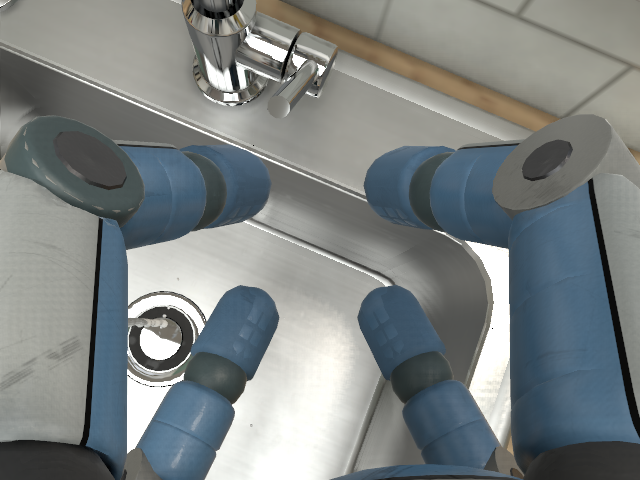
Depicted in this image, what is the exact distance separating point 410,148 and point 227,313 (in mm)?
74

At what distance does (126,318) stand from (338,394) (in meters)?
0.443

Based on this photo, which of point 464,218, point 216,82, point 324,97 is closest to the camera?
point 464,218

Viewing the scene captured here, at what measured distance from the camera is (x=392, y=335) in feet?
0.501

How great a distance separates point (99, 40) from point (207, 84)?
8.6 centimetres

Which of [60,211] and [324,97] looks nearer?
[60,211]

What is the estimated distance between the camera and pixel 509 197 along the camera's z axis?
8.4 cm

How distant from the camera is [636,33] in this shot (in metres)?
0.273

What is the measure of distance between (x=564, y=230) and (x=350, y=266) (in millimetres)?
444

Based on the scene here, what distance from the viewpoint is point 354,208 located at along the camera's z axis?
371 millimetres

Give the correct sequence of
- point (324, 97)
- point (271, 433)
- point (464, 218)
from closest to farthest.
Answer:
1. point (464, 218)
2. point (324, 97)
3. point (271, 433)

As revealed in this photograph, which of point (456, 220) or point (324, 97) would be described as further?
point (324, 97)

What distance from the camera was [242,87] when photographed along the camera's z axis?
0.342 metres

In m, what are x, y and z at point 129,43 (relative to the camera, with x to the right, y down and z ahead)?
(-0.135, -0.139, 0.354)

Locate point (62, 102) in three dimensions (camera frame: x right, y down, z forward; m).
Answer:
(-0.209, -0.112, 0.407)

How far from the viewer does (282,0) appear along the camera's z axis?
36.8 centimetres

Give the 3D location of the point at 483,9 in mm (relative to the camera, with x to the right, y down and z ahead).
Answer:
(98, -138, 300)

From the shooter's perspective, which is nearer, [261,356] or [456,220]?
[456,220]

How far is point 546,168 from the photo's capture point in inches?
3.19

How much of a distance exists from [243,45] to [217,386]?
0.709ft

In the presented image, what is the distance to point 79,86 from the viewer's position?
359 millimetres

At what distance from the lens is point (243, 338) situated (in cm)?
15.2

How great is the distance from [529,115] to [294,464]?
36.9 cm
